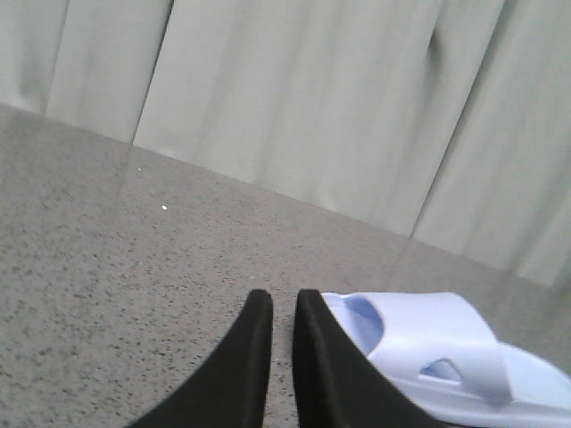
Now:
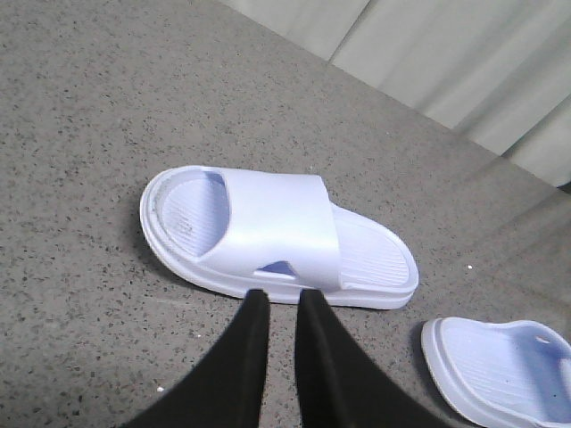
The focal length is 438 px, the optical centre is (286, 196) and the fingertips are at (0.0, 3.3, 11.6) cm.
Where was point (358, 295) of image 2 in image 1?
[529, 414]
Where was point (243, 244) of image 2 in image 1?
[402, 343]
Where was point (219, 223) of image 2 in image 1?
[370, 339]
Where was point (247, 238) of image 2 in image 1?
[406, 340]
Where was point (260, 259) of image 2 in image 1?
[422, 357]
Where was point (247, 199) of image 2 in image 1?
[397, 311]
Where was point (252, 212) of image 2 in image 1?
[405, 321]
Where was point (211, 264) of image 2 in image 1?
[378, 364]
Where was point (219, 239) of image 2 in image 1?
[377, 344]
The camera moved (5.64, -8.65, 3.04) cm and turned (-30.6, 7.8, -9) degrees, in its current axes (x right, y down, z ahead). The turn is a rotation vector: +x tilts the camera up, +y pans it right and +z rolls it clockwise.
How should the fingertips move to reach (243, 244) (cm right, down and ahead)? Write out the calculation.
Match in image 1: (402, 343)
Lens distortion: small
With the camera's turn undone = (402, 343) rotated by (30.6, -7.8, 9) degrees = (331, 113)
Parallax in y = 113 - 244 = -131 px
Pixels from centre = 113 - 196 = -83 px
Depth = (focal length * move down - pixels from centre * move ahead) / parallax = (438 * (-8.65) - (-83) * 3.04) / (-131) = (-3788.7 - (-252.32)) / (-131) = -3536.38 / (-131) = 27.0 cm
Right of the camera = (x - centre x) * depth / focal length = (243 - 286) * 27.0 / 438 = -2.7 cm
Down from the camera = (y - centre y) * depth / focal length = (244 - 196) * 27.0 / 438 = 3.0 cm
From the fingertips = (right, down, depth) - fingertips = (-2.7, 3.0, 27.0) - (0.0, 3.3, 11.6) = (-2.7, -0.3, 15.4) cm
Would the fingertips close on that exact spot? no
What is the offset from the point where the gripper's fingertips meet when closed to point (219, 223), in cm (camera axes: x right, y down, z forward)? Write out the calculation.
Match in image 1: (370, 339)
Lens distortion: small
With the camera's turn undone = (370, 339) rotated by (30.6, -7.8, 9) degrees = (303, 105)
Parallax in y = 105 - 223 = -118 px
Pixels from centre = 105 - 196 = -91 px
Depth = (focal length * move down - pixels from centre * move ahead) / parallax = (438 * (-8.65) - (-91) * 3.04) / (-118) = (-3788.7 - (-276.64)) / (-118) = -3512.06 / (-118) = 29.8 cm
Right of the camera = (x - centre x) * depth / focal length = (219 - 286) * 29.8 / 438 = -4.6 cm
Down from the camera = (y - centre y) * depth / focal length = (223 - 196) * 29.8 / 438 = 1.8 cm
From the fingertips = (right, down, depth) - fingertips = (-4.6, 1.8, 29.8) - (0.0, 3.3, 11.6) = (-4.6, -1.5, 18.2) cm
Would the fingertips close on that exact spot? no
